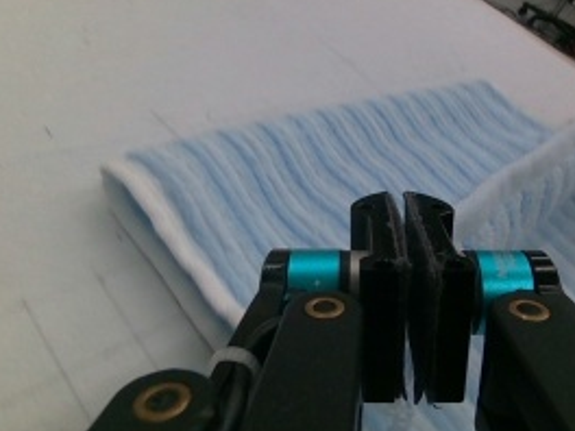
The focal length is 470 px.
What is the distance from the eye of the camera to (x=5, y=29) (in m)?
0.227

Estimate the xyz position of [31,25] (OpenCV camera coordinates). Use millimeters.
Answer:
(-118, -89, 235)

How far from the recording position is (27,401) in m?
0.123

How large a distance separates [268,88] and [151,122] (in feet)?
0.242

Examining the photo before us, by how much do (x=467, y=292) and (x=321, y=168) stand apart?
0.150 m

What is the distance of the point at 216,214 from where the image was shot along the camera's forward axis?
0.180 m

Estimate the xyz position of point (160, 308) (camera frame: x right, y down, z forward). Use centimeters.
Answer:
(-3.8, 2.8, 15.0)

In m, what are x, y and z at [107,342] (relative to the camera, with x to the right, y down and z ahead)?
(-0.049, 0.035, 0.139)

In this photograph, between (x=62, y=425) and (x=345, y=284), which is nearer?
(x=345, y=284)

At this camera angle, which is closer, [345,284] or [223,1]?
[345,284]

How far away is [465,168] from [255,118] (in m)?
0.118

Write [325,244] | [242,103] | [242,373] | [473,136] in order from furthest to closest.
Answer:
1. [473,136]
2. [242,103]
3. [325,244]
4. [242,373]

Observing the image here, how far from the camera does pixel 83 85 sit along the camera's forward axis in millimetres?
215

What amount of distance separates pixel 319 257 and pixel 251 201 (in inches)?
4.28

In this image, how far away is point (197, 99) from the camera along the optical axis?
0.231m

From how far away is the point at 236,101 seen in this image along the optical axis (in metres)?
0.240

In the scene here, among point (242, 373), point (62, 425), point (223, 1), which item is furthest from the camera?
point (223, 1)

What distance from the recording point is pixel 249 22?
0.308 m

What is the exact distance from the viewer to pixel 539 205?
8.37 inches

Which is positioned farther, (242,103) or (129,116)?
(242,103)

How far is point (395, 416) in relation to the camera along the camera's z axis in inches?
5.22

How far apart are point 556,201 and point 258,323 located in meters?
0.201

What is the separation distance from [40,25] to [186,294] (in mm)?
165
